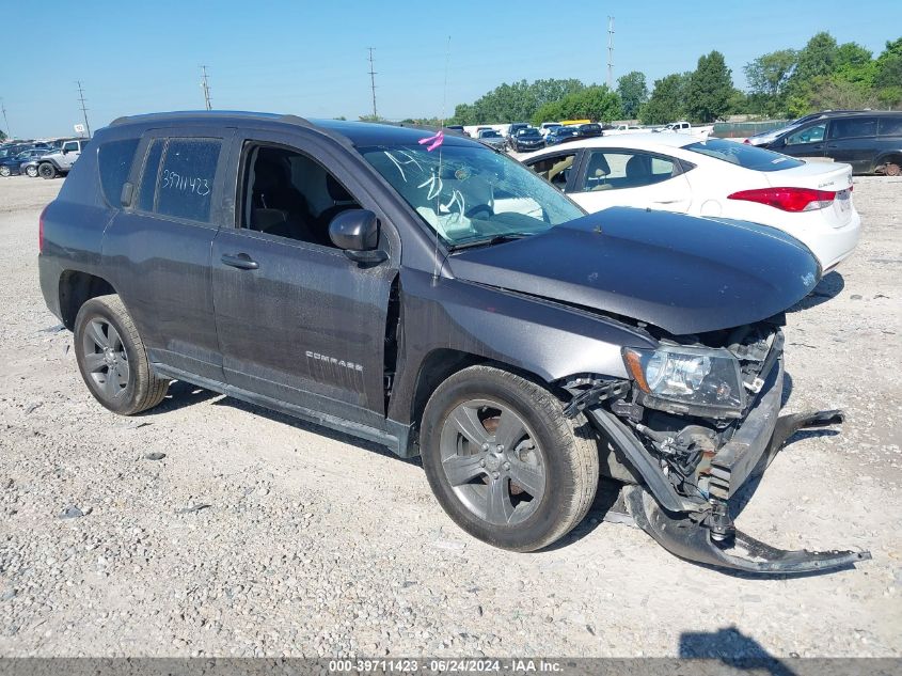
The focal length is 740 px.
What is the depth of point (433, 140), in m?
4.381
